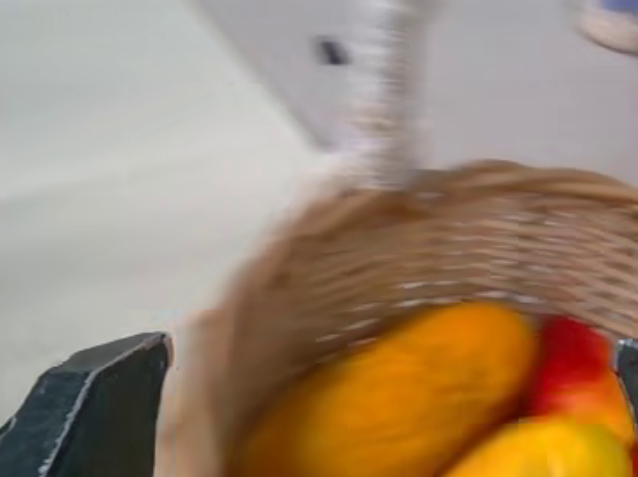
If I'm looking through this camera, how far away is point [373, 392]?
A: 102.2 cm
B: 48.2 cm
C: 22.7 cm
D: 217.1 cm
Answer: C
How far does point [558, 397] sit from point [587, 307]?
A: 1.9 cm
B: 7.5 cm
C: 3.8 cm
D: 14.9 cm
Answer: C
Would you say point [587, 307] sits under 10 cm away from the camera?
A: Yes
B: No
Answer: B
Report the depth value at point [558, 397].
A: 11.6 cm
B: 5.7 cm
C: 23.7 cm
Answer: C
